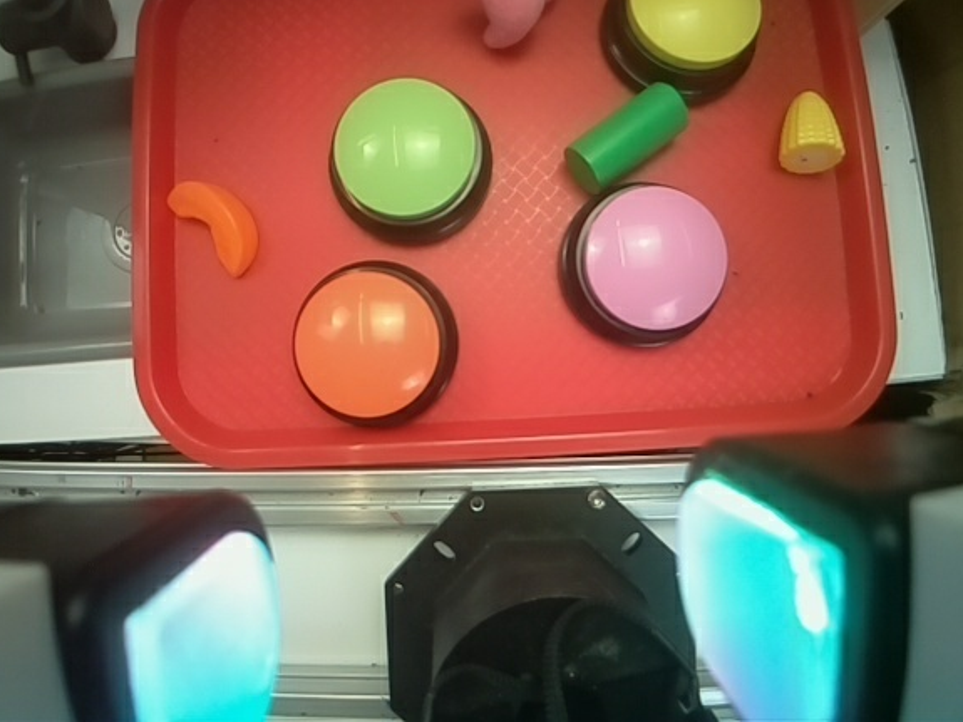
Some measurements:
Q: From the image, estimate how long the green cylinder really is. I need it in millimetres. Answer in a sentence.
A: At its longest, the green cylinder measures roughly 67 millimeters.
Q: How much jaw opening does the green cylinder require, in millimetres? Answer in a sentence.
A: The real-world width of the green cylinder is close to 29 millimeters.
Q: Would the pink button seen at (652, 262) go between two walls 100 millimeters apart? (Y/N)
A: Y
Q: Give an estimate of the distance between the pink button seen at (652, 262) and the green button seen at (409, 153). I need it in millimetres. Reply in plain English.
A: Straight-line distance, the pink button seen at (652, 262) to the green button seen at (409, 153): 133 millimeters.
Q: distance the green cylinder seen at (630, 138) and the red tray seen at (849, 253)
I need it in millimetres. Answer in a sentence.
A: The straight-line distance between the green cylinder and the red tray is 144 millimeters.
